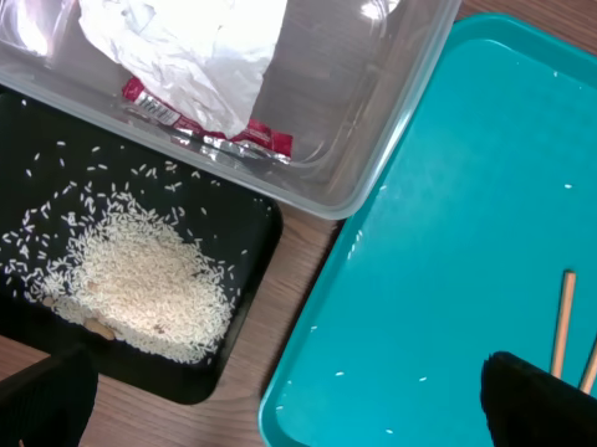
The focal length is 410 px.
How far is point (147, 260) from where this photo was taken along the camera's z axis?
1.122 ft

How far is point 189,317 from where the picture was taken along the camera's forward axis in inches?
13.82

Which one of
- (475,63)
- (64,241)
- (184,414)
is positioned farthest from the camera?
(184,414)

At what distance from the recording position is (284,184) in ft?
1.05

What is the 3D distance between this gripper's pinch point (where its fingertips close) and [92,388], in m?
0.05

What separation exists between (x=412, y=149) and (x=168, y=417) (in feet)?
1.07

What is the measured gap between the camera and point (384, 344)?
358mm

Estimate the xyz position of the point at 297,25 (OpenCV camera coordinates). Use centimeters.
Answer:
(-0.1, -15.4, 31.3)

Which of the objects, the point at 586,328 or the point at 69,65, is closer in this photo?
the point at 69,65

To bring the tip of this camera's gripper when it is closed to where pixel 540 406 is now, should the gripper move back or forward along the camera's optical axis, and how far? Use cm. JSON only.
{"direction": "back", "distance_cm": 2.0}

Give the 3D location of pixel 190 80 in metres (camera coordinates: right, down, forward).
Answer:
(-0.074, -0.099, 0.277)

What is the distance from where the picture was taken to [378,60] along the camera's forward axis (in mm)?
318

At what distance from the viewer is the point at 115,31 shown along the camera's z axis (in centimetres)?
27.5

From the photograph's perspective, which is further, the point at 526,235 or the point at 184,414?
the point at 184,414

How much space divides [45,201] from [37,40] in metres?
0.13

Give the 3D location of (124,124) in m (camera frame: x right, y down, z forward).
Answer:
(-0.103, -0.059, 0.238)

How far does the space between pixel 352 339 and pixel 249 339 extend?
92 millimetres

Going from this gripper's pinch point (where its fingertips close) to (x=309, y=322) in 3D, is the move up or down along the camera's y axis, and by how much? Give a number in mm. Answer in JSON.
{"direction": "down", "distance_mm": 52}

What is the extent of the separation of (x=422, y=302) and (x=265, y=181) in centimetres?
19.3

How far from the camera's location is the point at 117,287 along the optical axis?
34.6 centimetres

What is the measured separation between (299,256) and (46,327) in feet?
0.75

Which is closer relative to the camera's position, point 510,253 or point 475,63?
point 475,63

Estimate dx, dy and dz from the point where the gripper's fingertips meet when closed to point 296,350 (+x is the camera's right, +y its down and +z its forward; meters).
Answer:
(0.001, 0.079, 0.262)

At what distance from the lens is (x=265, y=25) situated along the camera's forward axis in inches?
11.70

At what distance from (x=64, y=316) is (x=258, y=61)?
0.896ft

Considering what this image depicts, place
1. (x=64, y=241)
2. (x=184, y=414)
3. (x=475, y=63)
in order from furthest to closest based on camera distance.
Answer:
(x=184, y=414)
(x=64, y=241)
(x=475, y=63)

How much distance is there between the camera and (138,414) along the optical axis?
1.218ft
